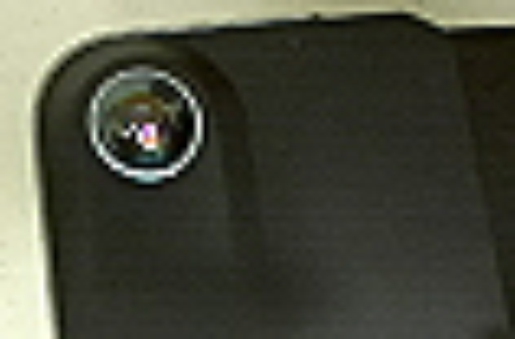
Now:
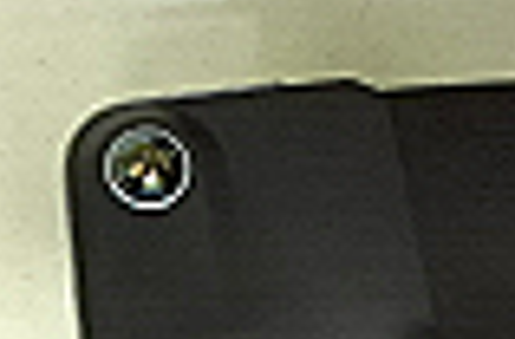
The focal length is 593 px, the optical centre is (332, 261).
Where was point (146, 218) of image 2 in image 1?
[143, 191]
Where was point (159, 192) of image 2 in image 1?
[160, 158]
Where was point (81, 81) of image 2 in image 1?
[61, 10]
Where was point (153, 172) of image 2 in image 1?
[151, 132]
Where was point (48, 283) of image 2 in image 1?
[26, 252]
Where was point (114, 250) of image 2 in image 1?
[99, 232]
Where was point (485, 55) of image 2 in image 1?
out of view
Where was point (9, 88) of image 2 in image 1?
out of view
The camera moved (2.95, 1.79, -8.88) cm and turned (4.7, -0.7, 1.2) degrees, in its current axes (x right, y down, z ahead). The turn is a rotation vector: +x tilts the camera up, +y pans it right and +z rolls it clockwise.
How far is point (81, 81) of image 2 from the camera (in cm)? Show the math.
Same point in image 1: (61, 10)
Lens distortion: small
Without the rotation = (61, 10) rotated by (-4.7, 0.7, -1.2) degrees = (73, 72)
Shift in y = 72 − 81 = -9 px, too small to triangulate
Depth ≈ 66.2 cm
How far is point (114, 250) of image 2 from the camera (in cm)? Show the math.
Same point in image 1: (99, 232)
Lens distortion: small
Without the rotation = (99, 232) rotated by (-4.7, 0.7, -1.2) degrees = (107, 285)
Shift in y = 285 − 250 = 35 px
Pixels from centre = 285 − 261 = 24 px
Depth = (focal length × move down − pixels from centre × move ahead) / shift = (593 × 1.79 − 24 × (-8.88)) / 35 = (1061.47 − (-213.12)) / 35 = 1274.59 / 35 = 36.4 cm
